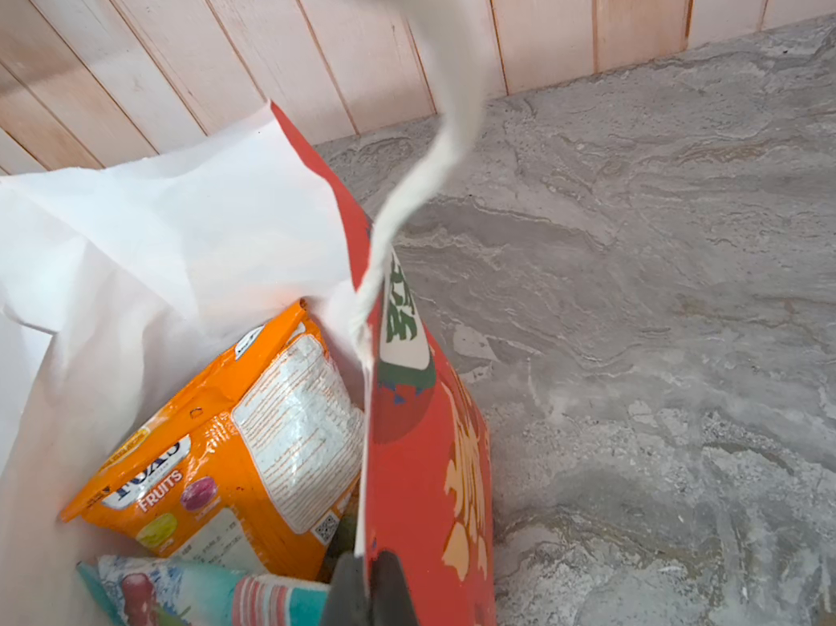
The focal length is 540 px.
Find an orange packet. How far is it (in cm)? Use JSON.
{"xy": [229, 483], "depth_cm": 23.4}
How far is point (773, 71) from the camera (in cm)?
38.6
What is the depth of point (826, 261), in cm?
31.5
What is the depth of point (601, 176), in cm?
39.8
